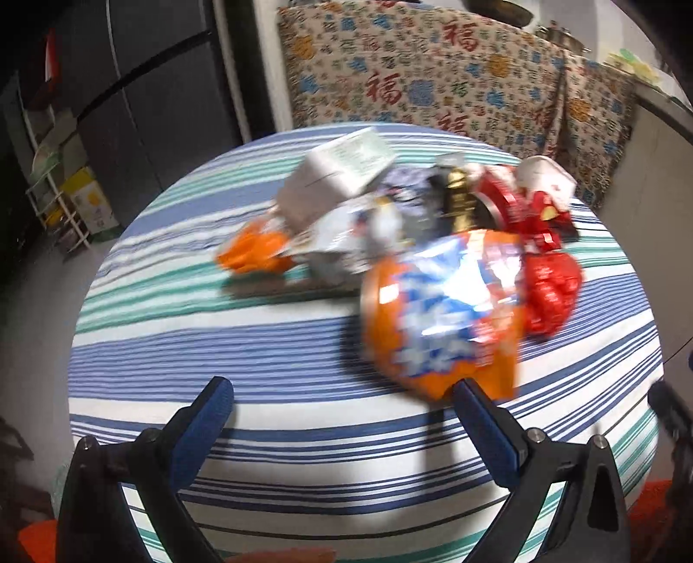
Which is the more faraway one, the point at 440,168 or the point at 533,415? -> The point at 440,168.
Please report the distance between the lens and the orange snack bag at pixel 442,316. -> 0.107 m.
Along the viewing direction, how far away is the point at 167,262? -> 0.215 m.
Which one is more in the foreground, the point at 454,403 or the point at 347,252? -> The point at 454,403.
